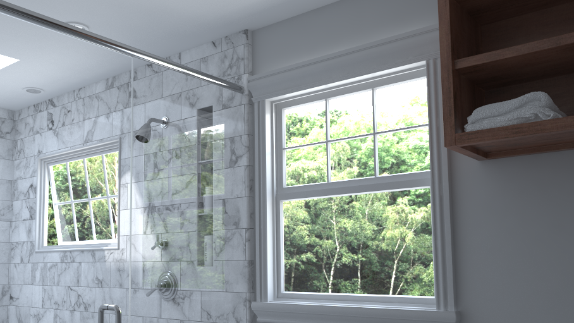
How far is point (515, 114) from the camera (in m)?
1.841
